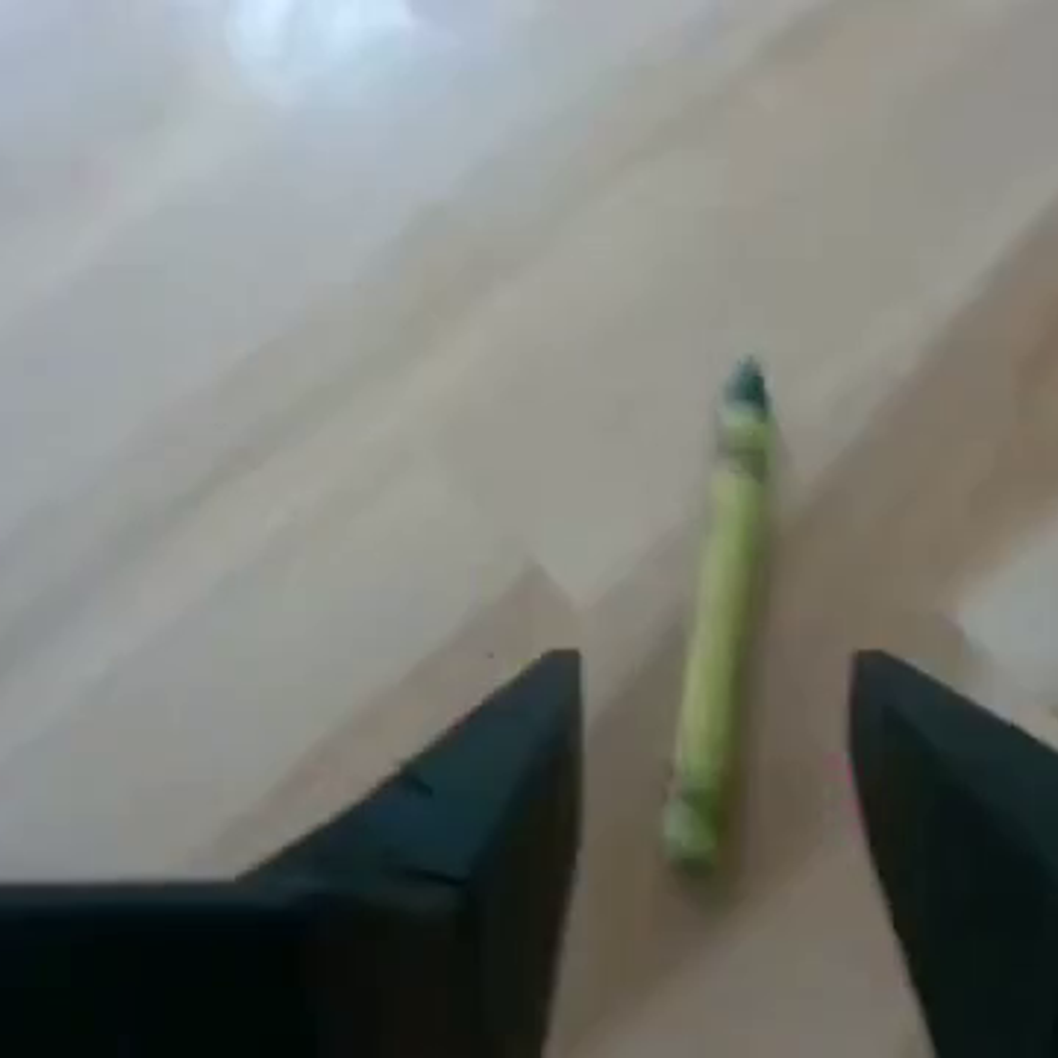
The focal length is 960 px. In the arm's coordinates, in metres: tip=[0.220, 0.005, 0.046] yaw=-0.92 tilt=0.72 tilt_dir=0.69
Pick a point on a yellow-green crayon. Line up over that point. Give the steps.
Yellow-green crayon: at (715, 621)
Where the gripper would land: (714, 764)
Gap right in the picture ≈ 0.001 m
Gap up in the picture ≈ 0.024 m
Picture right, in the arm's axes = (cos(yaw), sin(yaw)) = (cos(-0.92), sin(-0.92)) = (0.606, -0.796)
Picture up, in the arm's axes = (-sin(yaw), cos(yaw)) = (0.796, 0.606)
Move = gap right × picture right + gap up × picture up = 0.001 × (0.606, -0.796) + 0.024 × (0.796, 0.606) = (0.020, 0.014) m
New position = tip + move = (0.220, 0.005) + (0.020, 0.014) = (0.240, 0.019) m
Length of the move = √(0.020² + 0.014²) = 0.024 m
Lined up already (within 0.02 m)? 0.024 ≥ 0.02, so no
